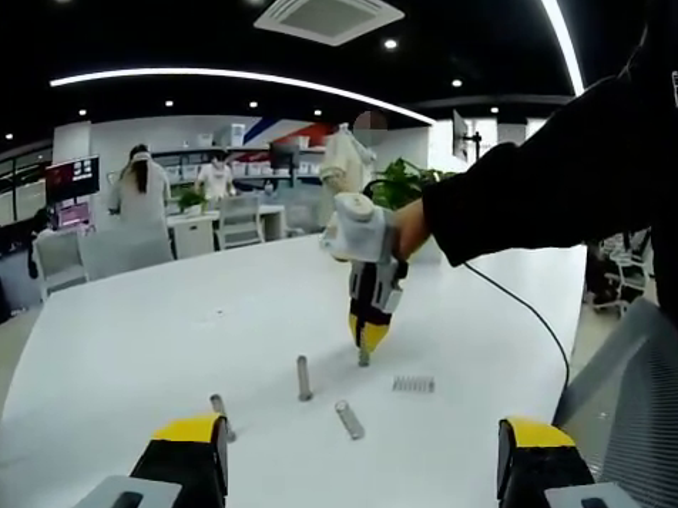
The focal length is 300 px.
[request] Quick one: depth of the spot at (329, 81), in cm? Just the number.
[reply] 447.3
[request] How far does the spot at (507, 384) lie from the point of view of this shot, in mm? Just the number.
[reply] 324
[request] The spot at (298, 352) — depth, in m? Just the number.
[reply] 0.436
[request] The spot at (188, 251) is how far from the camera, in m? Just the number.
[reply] 2.728
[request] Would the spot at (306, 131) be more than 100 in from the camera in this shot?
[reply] yes
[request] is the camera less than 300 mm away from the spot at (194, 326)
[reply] no
